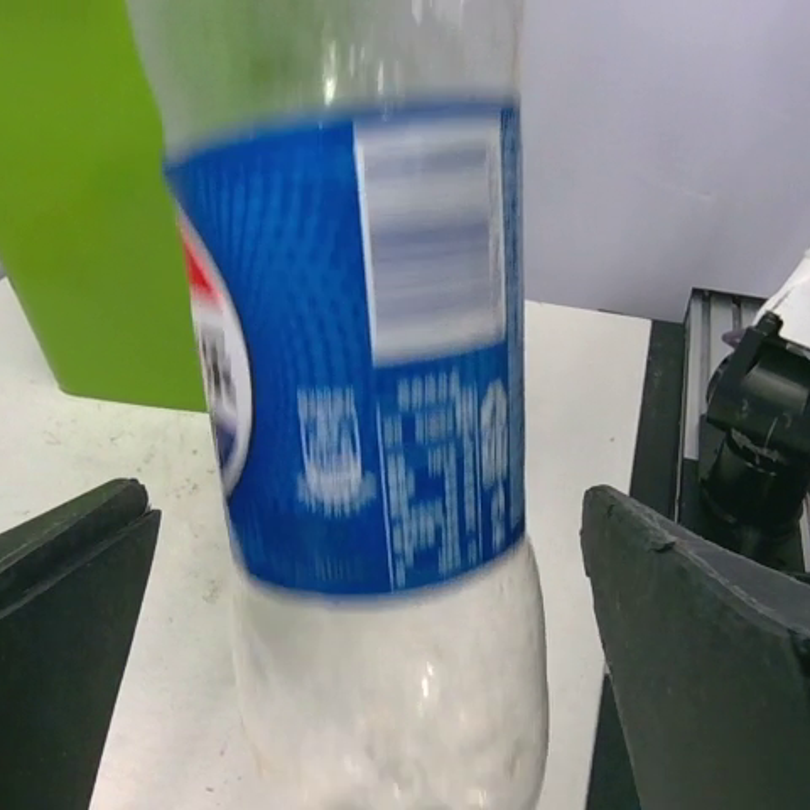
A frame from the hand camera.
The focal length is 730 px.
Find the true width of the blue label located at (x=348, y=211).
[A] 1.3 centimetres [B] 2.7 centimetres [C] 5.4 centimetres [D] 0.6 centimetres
[C] 5.4 centimetres

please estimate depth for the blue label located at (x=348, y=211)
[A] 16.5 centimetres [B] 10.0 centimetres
[B] 10.0 centimetres

